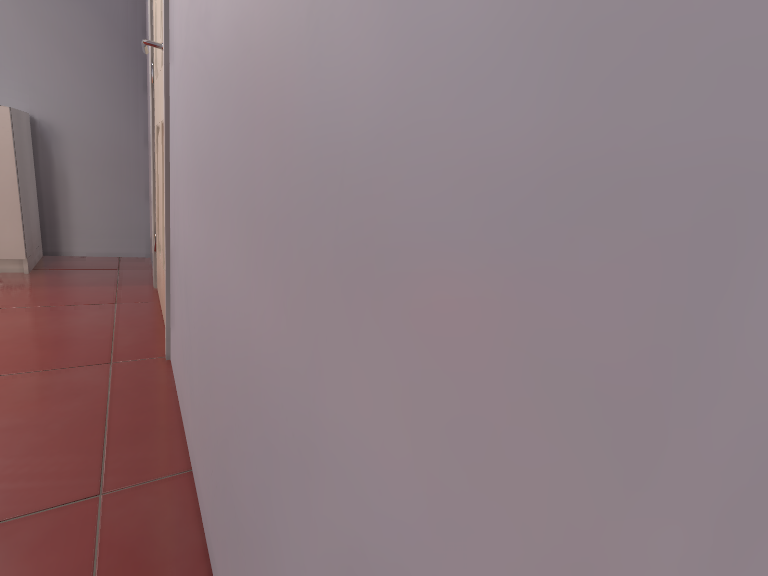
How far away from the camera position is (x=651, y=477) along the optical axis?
9.1cm

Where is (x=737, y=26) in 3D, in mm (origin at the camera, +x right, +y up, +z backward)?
(73, 54, -76)

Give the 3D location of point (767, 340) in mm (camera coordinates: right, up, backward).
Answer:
(77, -11, -74)

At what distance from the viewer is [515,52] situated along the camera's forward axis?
0.120 meters

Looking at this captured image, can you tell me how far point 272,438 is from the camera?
348mm

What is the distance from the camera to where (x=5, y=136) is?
171.1cm

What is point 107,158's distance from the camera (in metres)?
2.260

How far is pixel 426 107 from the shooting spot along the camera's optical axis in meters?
0.157

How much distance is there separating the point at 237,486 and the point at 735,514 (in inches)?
20.55

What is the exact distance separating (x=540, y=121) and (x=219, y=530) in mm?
725

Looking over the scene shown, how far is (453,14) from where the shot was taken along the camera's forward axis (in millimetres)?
142

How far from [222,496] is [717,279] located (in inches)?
26.16

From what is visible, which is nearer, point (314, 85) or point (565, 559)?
point (565, 559)

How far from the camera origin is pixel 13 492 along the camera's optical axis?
75.5 centimetres

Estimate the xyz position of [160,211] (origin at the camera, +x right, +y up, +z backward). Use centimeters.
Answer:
(-100.4, 34.4, -165.7)

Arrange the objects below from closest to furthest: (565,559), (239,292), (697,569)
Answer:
(697,569) → (565,559) → (239,292)

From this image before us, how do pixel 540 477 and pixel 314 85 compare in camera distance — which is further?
pixel 314 85

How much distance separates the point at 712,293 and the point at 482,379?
0.073 meters

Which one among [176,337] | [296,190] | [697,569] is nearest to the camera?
[697,569]

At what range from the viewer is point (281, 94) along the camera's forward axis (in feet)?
0.995

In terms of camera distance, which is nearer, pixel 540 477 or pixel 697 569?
pixel 697 569

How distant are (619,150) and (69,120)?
2.903 meters

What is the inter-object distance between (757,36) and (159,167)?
1954 mm
